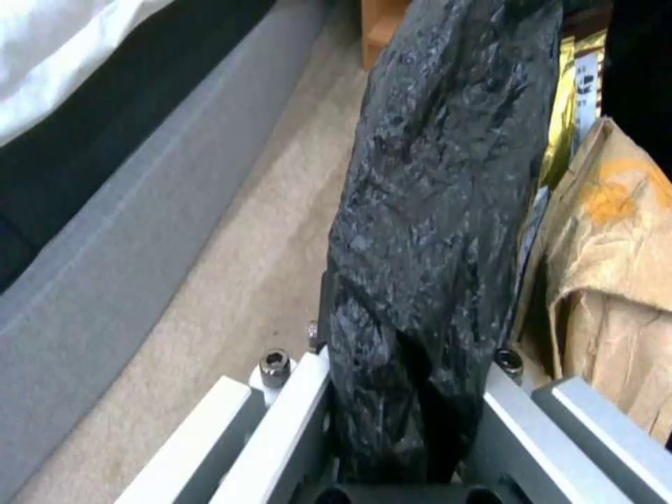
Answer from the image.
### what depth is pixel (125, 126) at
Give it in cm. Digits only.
46.7

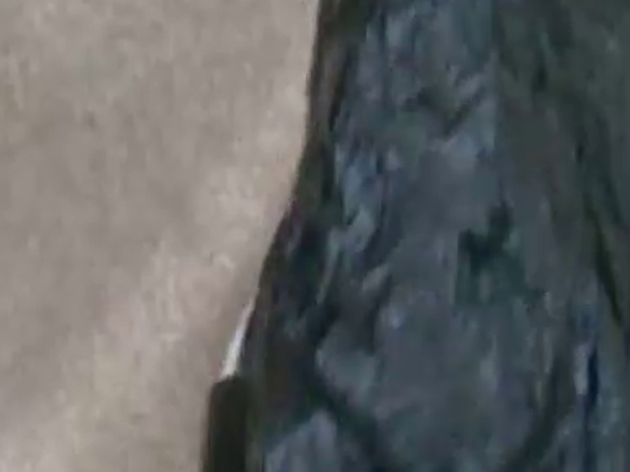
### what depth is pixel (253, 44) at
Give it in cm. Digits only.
36.2

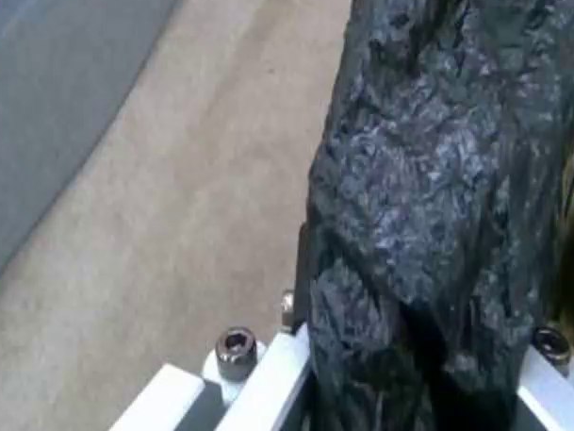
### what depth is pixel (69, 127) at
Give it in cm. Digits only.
60.9

